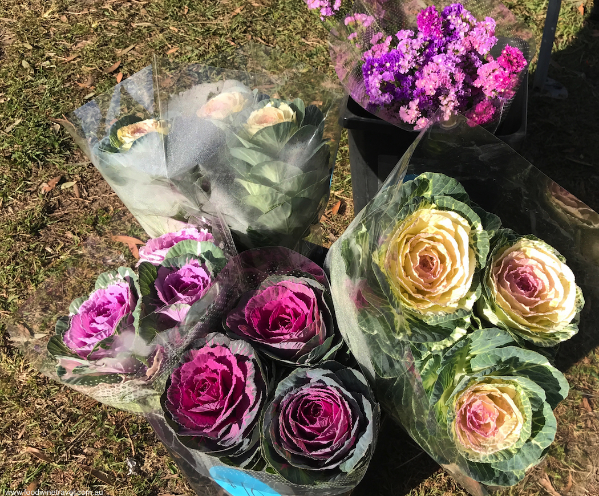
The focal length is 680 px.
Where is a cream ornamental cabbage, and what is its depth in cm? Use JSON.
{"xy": [423, 257], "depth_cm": 70.2}
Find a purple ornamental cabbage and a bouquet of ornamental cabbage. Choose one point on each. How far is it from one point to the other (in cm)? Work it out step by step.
Purple ornamental cabbage: pixel (216, 397), depth ≈ 71.9 cm
Bouquet of ornamental cabbage: pixel (455, 302), depth ≈ 69.7 cm
Offset across the image ≈ 27.0 cm
Depth offset = 71.9 − 69.7 = 2.2 cm
Total distance = √(offset across the image² + depth offset²) = √(27.0² + 2.2²) = 27.1 cm
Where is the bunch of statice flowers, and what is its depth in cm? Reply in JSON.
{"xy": [441, 68], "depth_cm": 107.0}
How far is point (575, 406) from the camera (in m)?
0.73
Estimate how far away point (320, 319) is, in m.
0.76
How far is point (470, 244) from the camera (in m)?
0.71
